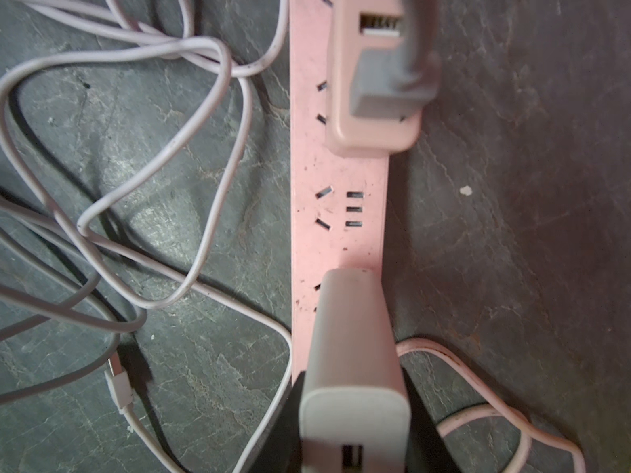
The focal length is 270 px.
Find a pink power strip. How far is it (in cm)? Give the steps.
Location: (339, 186)
Opposite edges: (291, 188), (386, 187)
Span in the image = √((386 − 291)² + (188 − 187)²) = 95 px
Real span ≈ 4.4 cm
Distance = focal length × real span / span in the image = 270 × 4.4 / 95 = 12.5 cm
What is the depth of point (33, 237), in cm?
14.1
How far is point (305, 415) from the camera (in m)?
0.063
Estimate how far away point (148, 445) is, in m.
0.168
